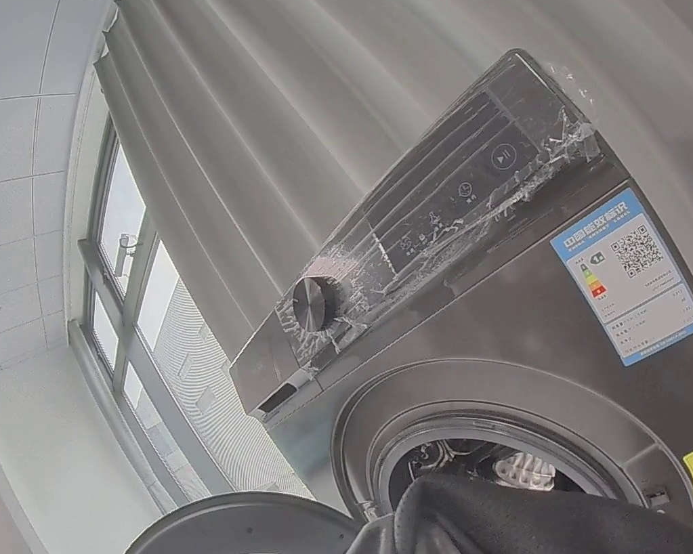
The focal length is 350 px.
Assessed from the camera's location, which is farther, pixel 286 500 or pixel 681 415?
pixel 286 500

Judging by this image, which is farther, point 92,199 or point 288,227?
point 92,199

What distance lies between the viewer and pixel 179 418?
2.415 metres

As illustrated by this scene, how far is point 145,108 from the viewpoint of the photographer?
1.348m

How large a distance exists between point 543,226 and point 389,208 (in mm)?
129

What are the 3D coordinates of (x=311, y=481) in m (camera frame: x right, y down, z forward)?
(-0.064, 0.323, 0.505)

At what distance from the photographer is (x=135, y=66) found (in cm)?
137.1

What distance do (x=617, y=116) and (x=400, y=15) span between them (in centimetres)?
51.6

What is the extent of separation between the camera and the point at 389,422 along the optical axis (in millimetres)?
373

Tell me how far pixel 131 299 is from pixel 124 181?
0.825 m

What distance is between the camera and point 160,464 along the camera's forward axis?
3111mm

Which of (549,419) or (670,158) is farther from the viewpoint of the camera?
(670,158)

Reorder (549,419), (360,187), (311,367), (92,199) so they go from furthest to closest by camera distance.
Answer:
(92,199), (360,187), (311,367), (549,419)

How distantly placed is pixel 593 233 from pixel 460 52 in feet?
2.092

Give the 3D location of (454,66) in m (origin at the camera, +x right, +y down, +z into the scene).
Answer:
(0.210, -0.450, 0.674)

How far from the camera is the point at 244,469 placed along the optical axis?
2.165 m

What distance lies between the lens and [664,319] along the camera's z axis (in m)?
0.177

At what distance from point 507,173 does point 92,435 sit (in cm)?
426.1

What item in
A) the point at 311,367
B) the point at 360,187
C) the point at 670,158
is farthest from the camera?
the point at 360,187

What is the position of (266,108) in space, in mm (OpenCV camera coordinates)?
(-234, -481, 979)

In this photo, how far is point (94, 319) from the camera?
10.787 feet

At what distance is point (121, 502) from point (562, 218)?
13.560 feet

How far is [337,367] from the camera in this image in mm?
387
